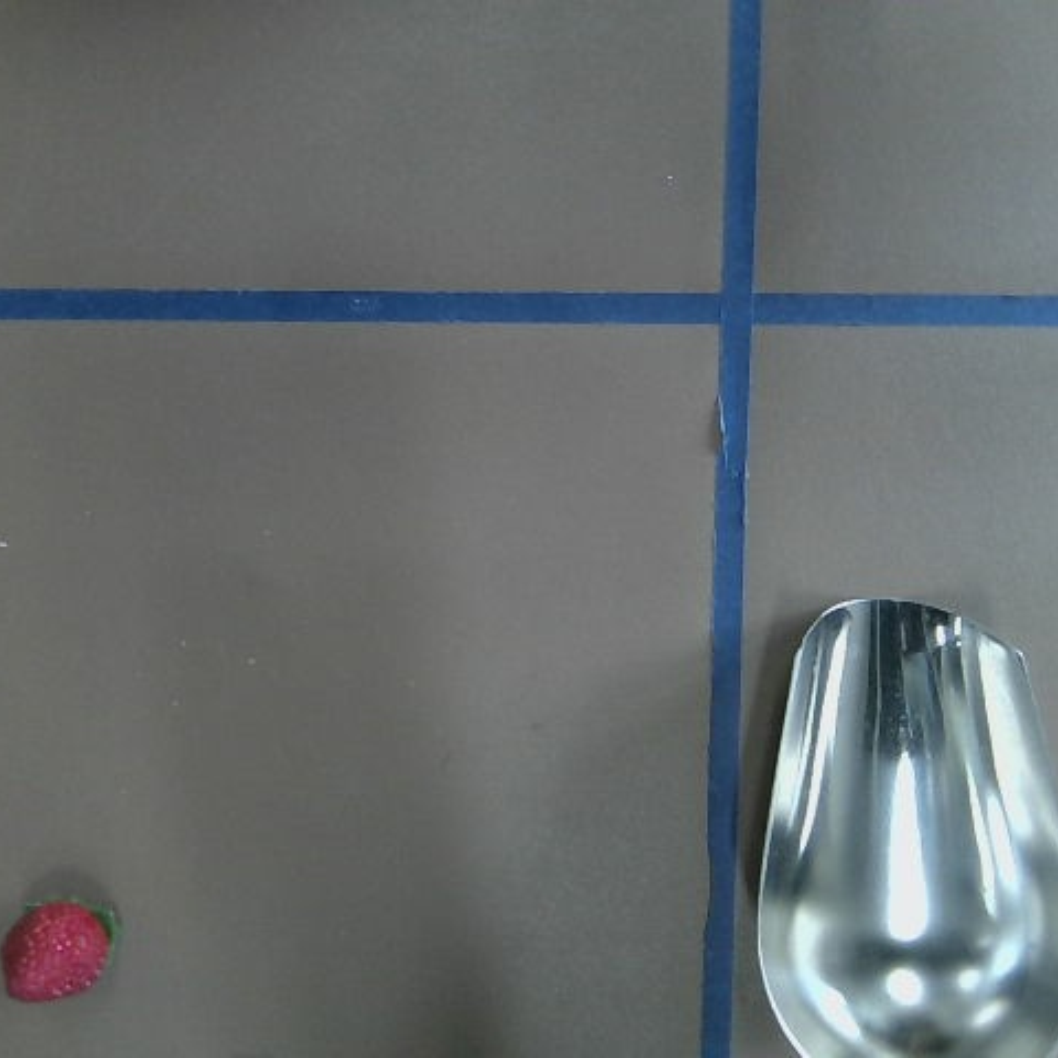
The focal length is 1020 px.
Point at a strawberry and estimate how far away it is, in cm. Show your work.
Position in the image: (58, 951)
Endpoints: (59, 898), (59, 999)
Size in the image = 999 - 898 = 101 px
Physical size ~ 3.1 cm
Distance = focal length * physical size / size in the image = 1020 * 3.1 / 101 = 31.3 cm
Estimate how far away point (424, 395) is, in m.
0.332
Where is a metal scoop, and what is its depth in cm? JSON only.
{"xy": [911, 847], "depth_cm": 32.3}
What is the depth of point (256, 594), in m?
0.338
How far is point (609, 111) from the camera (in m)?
0.325
